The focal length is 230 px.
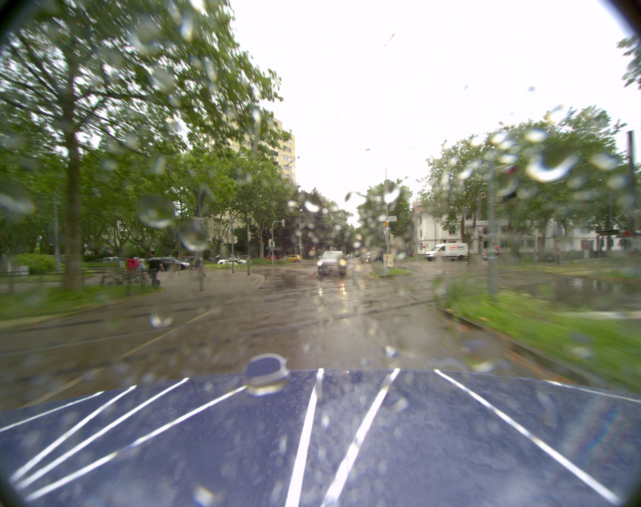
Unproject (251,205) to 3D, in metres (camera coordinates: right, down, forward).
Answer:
(-11.03, -7.97, 35.46)

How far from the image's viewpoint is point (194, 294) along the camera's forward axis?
9.50 meters

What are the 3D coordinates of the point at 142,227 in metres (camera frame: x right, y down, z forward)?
(-29.94, -4.69, 37.66)

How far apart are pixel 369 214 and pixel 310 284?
47.3m

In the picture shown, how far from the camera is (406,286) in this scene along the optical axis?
383 inches

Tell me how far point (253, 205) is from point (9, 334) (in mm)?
33031

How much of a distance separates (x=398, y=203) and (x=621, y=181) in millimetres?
33766

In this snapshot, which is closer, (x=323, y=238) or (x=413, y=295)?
(x=413, y=295)

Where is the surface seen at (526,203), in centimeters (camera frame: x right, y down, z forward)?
(2348, -602, 2578)

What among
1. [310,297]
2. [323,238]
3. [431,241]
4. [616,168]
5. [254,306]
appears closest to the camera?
[254,306]

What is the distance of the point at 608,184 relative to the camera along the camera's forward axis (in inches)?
841

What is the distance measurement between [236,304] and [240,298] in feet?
4.27

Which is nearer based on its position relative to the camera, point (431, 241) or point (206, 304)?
point (206, 304)

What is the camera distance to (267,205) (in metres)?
32.7

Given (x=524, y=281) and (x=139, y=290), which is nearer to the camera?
(x=139, y=290)

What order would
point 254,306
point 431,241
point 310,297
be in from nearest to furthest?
point 254,306 < point 310,297 < point 431,241

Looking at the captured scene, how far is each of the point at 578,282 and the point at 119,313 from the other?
7439 cm

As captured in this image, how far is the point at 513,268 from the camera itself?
16481mm

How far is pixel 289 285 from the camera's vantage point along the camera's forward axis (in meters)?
11.6

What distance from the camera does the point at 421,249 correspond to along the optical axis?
173 ft

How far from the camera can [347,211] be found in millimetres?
59829

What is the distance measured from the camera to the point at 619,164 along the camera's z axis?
23.7m

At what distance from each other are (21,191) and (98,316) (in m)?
25.2
